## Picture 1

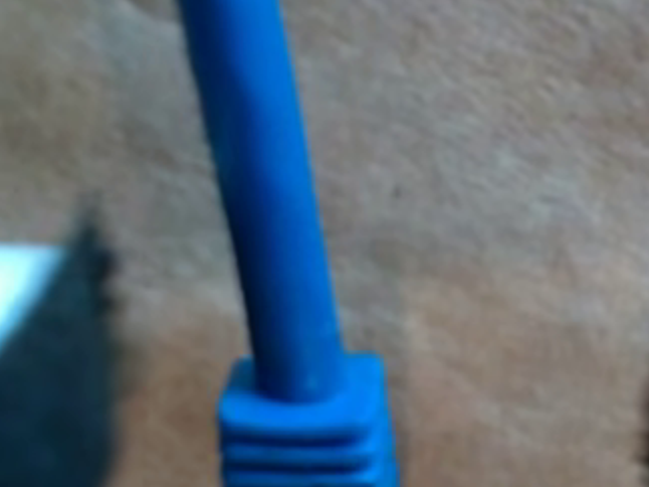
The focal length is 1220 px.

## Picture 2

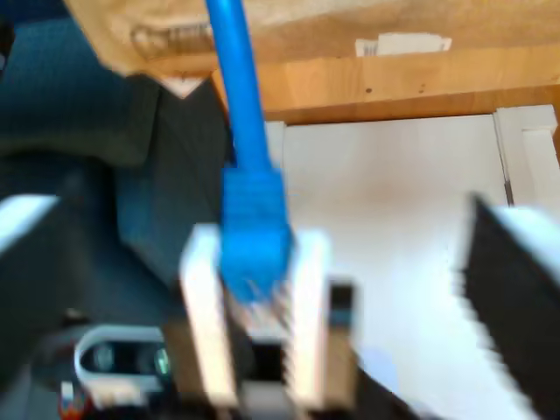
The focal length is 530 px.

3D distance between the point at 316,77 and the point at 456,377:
45.7 in
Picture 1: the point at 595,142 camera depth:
3.9 in
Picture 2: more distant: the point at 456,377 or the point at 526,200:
the point at 526,200
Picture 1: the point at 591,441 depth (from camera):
4.2 in
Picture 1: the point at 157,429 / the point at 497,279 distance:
1.3 in
